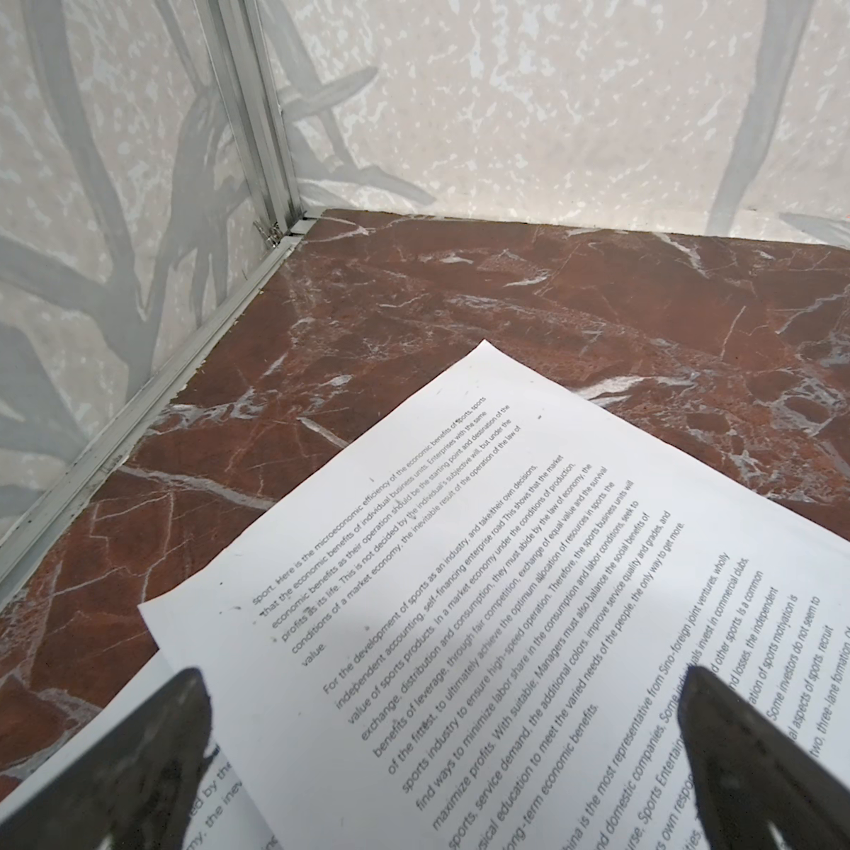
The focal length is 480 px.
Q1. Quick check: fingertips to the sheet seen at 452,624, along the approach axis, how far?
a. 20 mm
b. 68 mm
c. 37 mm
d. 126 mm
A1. b

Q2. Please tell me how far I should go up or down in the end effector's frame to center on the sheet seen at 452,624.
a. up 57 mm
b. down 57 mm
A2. b

